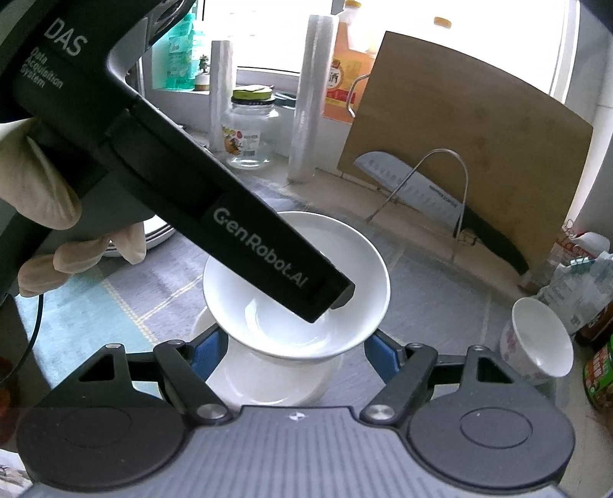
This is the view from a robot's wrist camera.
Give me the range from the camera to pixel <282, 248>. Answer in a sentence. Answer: The camera is 7.2 cm from pixel <282, 248>.
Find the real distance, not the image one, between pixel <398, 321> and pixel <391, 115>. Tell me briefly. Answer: Close to 28.7 cm.
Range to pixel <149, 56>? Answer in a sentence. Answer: Its depth is about 60.6 cm.
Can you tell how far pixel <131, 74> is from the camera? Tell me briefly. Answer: Looks like 53.1 cm.
